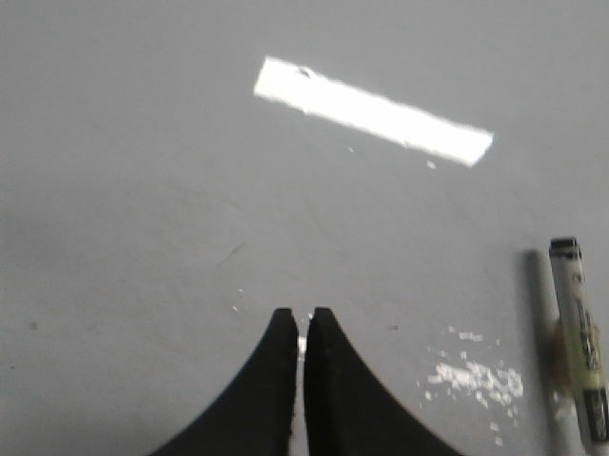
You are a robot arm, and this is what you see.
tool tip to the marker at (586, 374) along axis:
0.09 meters
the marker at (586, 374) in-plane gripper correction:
right 0.14 meters, down 0.09 meters
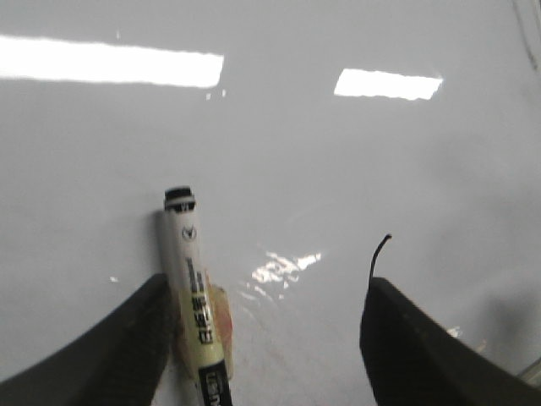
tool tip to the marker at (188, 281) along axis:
0.07 meters
